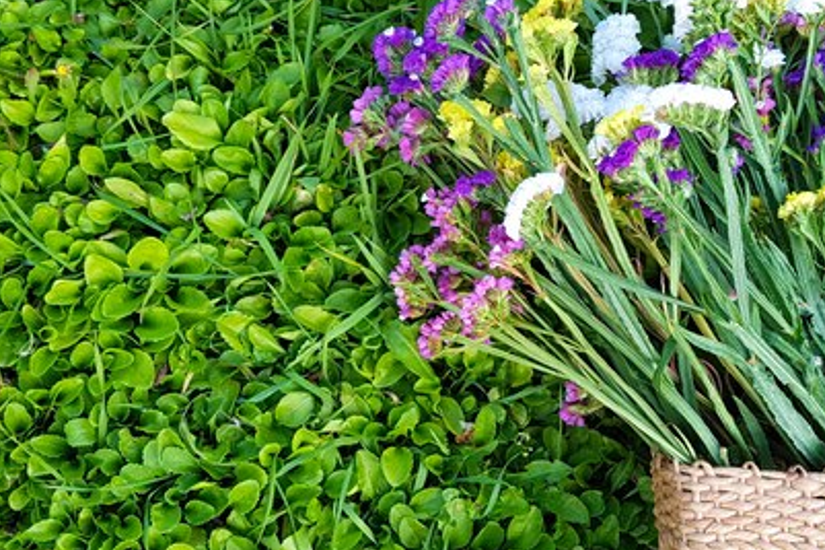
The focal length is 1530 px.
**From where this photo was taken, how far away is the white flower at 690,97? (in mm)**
About 794 millimeters.

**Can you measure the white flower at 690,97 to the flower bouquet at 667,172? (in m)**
Looks like 0.062 meters.

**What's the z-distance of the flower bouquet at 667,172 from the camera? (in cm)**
I'd estimate 84.4 centimeters.

